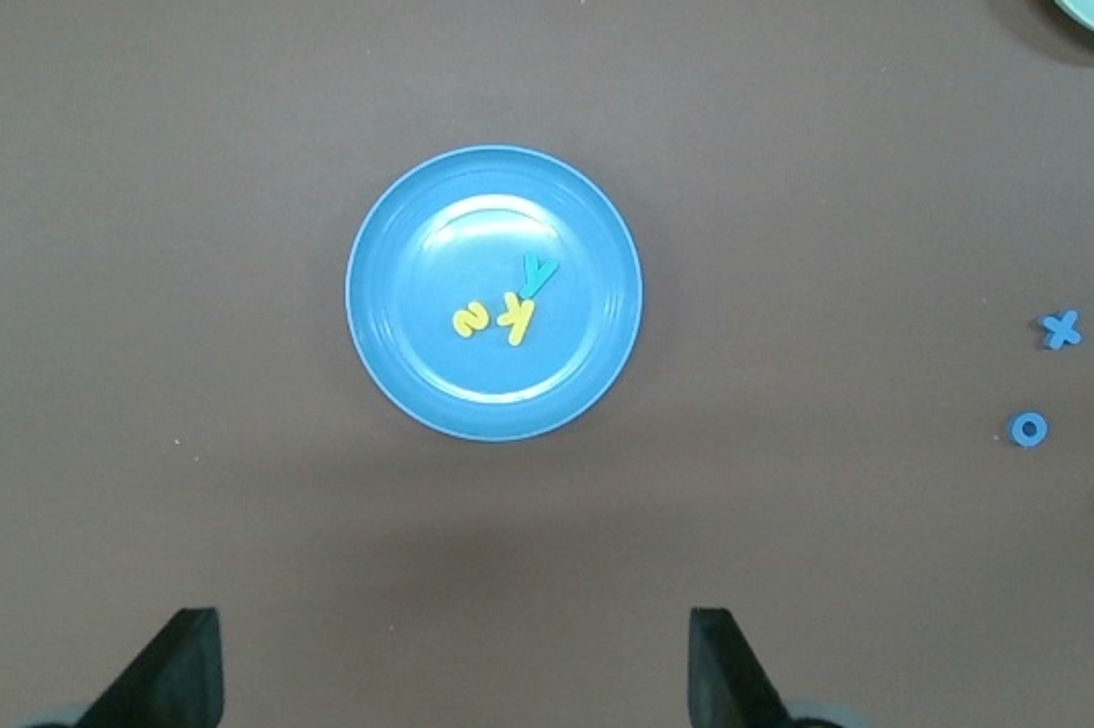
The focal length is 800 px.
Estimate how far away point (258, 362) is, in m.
0.556
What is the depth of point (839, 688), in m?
0.579
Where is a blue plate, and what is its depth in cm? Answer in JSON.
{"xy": [493, 275], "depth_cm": 54.6}
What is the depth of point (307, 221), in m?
0.549
